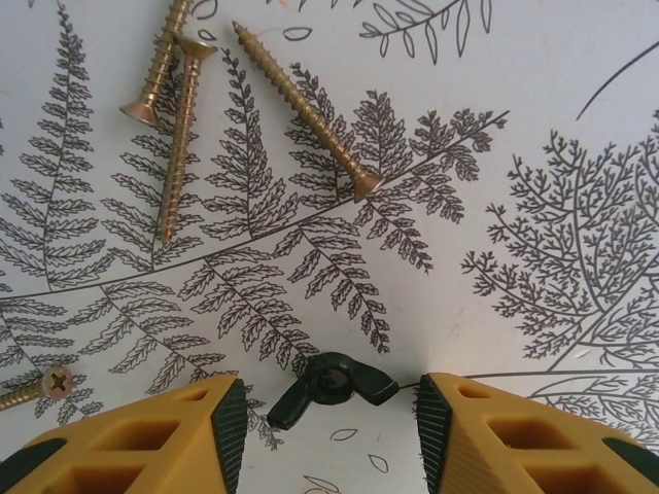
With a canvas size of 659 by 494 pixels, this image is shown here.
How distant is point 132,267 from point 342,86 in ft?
0.19

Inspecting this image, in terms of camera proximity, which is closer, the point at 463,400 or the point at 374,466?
the point at 463,400

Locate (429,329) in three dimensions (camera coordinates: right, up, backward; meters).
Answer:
(0.022, -0.018, -0.089)

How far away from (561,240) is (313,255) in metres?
0.05

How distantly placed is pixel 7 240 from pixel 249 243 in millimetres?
53

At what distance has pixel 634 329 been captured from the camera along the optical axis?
0.288 feet

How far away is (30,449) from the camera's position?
61 millimetres

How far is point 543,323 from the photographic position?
0.09m

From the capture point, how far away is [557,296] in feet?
0.28

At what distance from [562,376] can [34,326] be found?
121 millimetres

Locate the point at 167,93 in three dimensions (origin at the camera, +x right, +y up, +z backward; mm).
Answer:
(-31, 29, -76)

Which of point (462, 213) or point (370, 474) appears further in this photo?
point (370, 474)

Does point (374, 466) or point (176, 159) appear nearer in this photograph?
point (176, 159)

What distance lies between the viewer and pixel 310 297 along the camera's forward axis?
0.09 metres

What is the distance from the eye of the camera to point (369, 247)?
84mm

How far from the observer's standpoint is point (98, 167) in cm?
8.1

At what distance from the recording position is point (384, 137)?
78 mm
